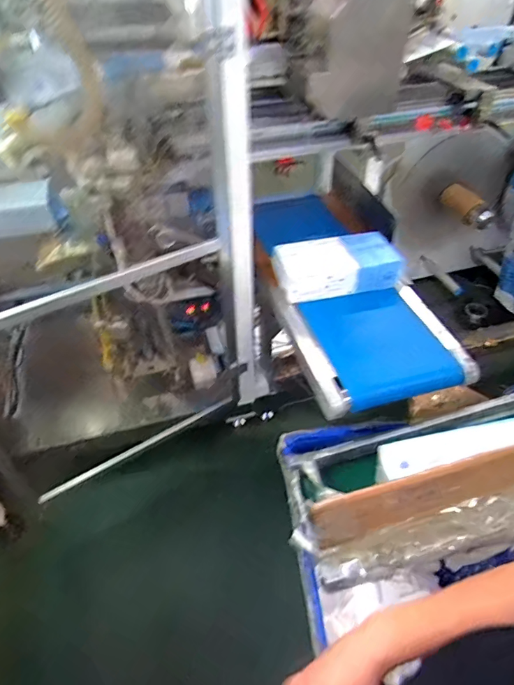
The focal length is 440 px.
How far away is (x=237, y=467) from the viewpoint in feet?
5.407

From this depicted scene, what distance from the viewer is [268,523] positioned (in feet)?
5.245

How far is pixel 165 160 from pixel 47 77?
353 mm

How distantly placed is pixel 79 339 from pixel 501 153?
6.238 ft

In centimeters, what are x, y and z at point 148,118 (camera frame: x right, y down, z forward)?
(-31.5, -65.1, 128.0)

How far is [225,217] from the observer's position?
1088 mm

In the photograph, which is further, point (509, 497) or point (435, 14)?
point (435, 14)

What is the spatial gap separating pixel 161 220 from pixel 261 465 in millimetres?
959

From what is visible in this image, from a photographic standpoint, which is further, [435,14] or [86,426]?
[86,426]

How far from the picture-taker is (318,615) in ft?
3.078

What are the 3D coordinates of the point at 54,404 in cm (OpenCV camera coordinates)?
(-95.5, 29.2, 208.7)

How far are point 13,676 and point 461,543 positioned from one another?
1.241 metres

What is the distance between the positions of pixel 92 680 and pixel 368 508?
107.9cm

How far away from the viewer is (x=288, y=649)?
56.62 inches

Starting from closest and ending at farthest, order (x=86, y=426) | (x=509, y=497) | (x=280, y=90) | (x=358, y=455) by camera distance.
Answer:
(x=509, y=497) → (x=358, y=455) → (x=280, y=90) → (x=86, y=426)

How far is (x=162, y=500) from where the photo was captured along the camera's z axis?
5.194 ft

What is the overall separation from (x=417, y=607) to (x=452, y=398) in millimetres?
1095

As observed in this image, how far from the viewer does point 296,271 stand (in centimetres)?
116.1

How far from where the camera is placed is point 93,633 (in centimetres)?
137.1

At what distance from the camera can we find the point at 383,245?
120.4 centimetres

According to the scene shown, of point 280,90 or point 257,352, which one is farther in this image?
point 257,352

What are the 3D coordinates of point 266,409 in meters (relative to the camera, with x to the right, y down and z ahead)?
(0.036, 0.257, 1.704)

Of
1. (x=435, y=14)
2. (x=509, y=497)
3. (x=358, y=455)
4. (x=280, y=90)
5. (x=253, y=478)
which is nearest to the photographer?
(x=509, y=497)
